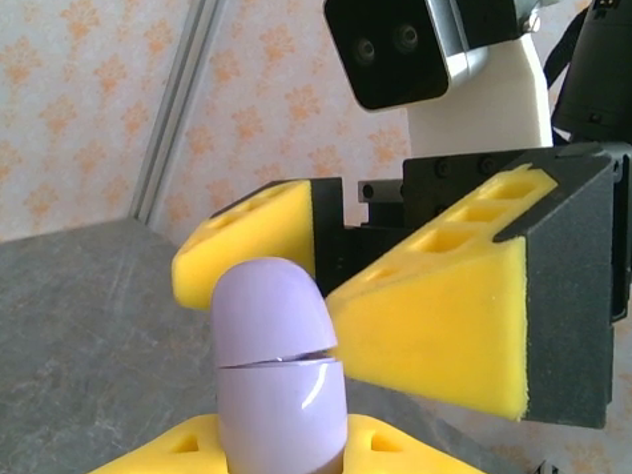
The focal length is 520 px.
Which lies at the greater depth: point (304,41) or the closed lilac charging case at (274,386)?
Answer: point (304,41)
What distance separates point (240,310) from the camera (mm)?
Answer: about 81 mm
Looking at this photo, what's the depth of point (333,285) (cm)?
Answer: about 19.8 cm
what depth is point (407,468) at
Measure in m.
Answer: about 0.071 m
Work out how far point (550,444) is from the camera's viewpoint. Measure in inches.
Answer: about 27.9 in
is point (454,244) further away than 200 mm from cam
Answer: no
